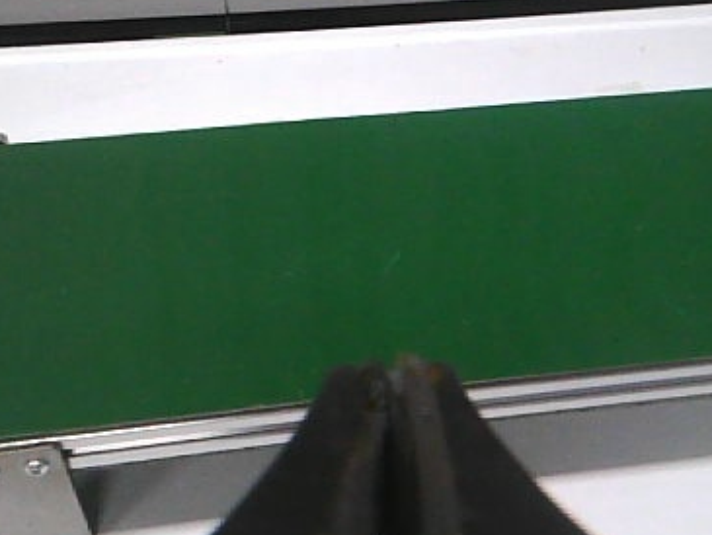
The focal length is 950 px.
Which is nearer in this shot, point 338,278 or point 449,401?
point 449,401

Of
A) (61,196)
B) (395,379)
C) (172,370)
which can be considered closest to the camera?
(395,379)

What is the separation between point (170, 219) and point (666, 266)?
19.9 cm

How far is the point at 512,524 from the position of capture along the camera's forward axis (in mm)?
80

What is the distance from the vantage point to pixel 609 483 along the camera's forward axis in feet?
1.28

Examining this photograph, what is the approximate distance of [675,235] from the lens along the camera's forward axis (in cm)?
38.4

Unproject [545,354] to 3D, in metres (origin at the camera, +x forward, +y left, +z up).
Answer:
(0.347, -0.069, -0.031)

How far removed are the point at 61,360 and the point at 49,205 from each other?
3.12 inches

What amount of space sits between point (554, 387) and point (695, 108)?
0.17 metres

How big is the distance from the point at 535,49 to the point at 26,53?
0.30m

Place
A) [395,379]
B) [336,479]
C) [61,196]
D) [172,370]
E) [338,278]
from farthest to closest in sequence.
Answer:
[61,196] > [338,278] > [172,370] > [395,379] > [336,479]

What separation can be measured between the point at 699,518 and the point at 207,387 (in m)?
0.20

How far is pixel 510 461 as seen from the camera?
0.09m

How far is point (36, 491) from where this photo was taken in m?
0.34

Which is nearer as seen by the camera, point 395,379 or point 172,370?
point 395,379

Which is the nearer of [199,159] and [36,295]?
[36,295]

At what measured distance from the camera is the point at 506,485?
0.287 feet

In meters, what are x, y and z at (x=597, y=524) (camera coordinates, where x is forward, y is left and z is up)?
(0.378, -0.094, -0.100)

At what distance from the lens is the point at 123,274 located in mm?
371

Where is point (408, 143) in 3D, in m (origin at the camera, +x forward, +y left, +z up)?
(0.420, -0.023, 0.055)

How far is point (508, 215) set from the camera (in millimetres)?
392

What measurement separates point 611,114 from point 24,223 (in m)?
0.26

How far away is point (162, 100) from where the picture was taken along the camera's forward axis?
0.54 m
